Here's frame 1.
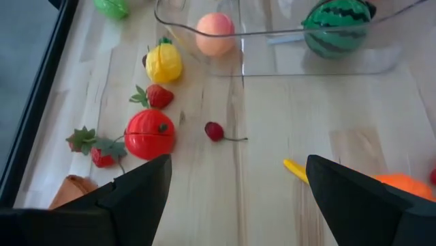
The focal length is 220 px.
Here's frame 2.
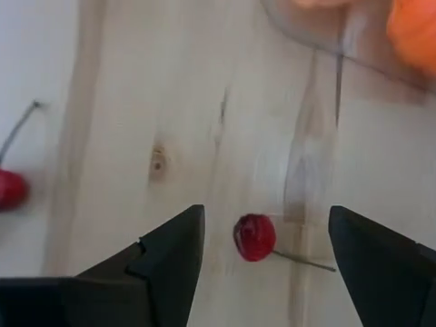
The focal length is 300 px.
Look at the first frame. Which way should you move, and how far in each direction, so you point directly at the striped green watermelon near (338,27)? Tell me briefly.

10.3 centimetres right and 7.2 centimetres up.

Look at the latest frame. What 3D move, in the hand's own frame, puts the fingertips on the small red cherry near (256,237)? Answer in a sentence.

The small red cherry near (256,237) is 0.4 centimetres left, 1.5 centimetres down and 0.9 centimetres forward.

